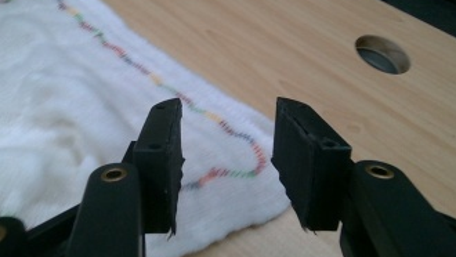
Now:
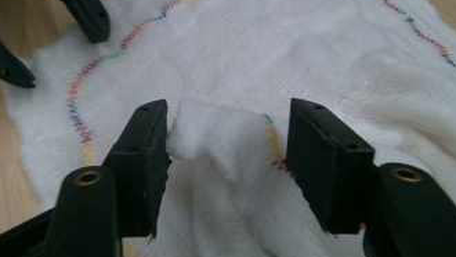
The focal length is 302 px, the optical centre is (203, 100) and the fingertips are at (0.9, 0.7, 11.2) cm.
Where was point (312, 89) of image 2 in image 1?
out of view
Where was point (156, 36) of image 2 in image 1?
out of view
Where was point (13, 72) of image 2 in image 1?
out of view
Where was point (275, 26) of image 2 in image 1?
out of view
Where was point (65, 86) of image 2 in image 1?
out of view
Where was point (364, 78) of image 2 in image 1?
[27, 95]
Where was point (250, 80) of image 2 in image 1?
out of view
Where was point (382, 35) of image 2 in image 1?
[59, 55]
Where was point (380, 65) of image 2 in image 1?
[31, 82]
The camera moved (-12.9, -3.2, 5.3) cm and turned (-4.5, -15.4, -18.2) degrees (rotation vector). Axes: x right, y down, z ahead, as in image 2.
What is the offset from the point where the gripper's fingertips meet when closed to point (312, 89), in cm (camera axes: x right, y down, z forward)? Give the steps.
Same point in image 1: out of view, so can't triangulate
Depth ≈ 15.2 cm
Right of the camera = (x - centre x) × depth / focal length = (312 - 203) × 15.2 / 302 = 5.5 cm
Down from the camera = (y - centre y) × depth / focal length = (89 - 100) × 15.2 / 302 = -0.6 cm
From the fingertips = (right, down, depth) - fingertips = (5.5, -0.6, 15.2) - (0.9, 0.7, 11.2) = (4.6, -1.3, 4.0) cm
Between the fingers? no
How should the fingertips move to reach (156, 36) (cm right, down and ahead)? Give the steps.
Same point in image 1: out of view, so can't triangulate
Depth ≈ 16.6 cm
Right of the camera = (x - centre x) × depth / focal length = (156 - 203) × 16.6 / 302 = -2.6 cm
Down from the camera = (y - centre y) × depth / focal length = (36 - 100) × 16.6 / 302 = -3.5 cm
From the fingertips = (right, down, depth) - fingertips = (-2.6, -3.5, 16.6) - (0.9, 0.7, 11.2) = (-3.5, -4.2, 5.4) cm
Between the fingers? no
